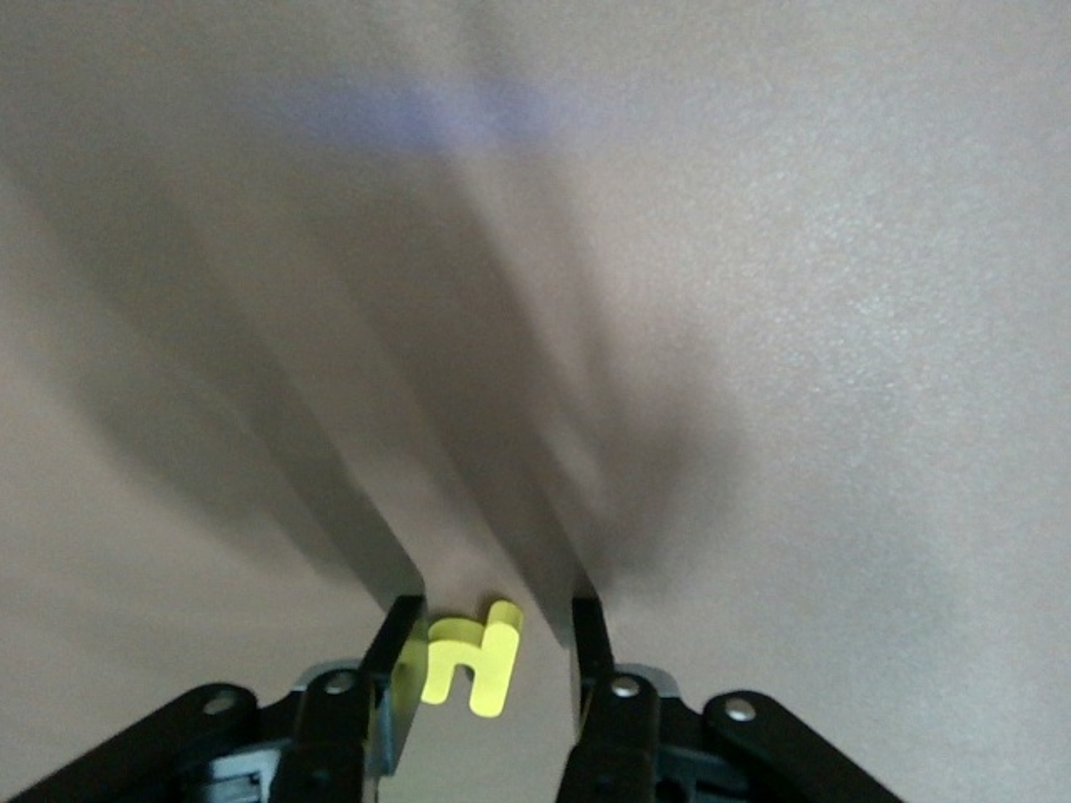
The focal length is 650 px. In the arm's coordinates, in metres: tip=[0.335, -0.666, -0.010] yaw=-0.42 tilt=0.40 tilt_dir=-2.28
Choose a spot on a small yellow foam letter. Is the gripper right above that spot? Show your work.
Small yellow foam letter: pixel (486, 648)
Spot straight below the gripper: (500, 653)
Gap right in the image ~ -0.002 m
Gap up in the image ~ 0.009 m
Image right, in the arm's axes = (cos(yaw), sin(yaw)) = (cos(-0.42), sin(-0.42)) = (0.913, -0.408)
Image up, in the arm's axes = (-sin(yaw), cos(yaw)) = (0.408, 0.913)
Move = gap right * image right + gap up * image up = -0.002 * (0.913, -0.408) + 0.009 * (0.408, 0.913) = (0.002, 0.009) m
New position = tip + move = (0.335, -0.666) + (0.002, 0.009) = (0.337, -0.657) m
Distance to move = sqrt(0.002**2 + 0.009**2) = 0.009 m
Lined up (within 0.02 m)? 0.009 < 0.02, so yes
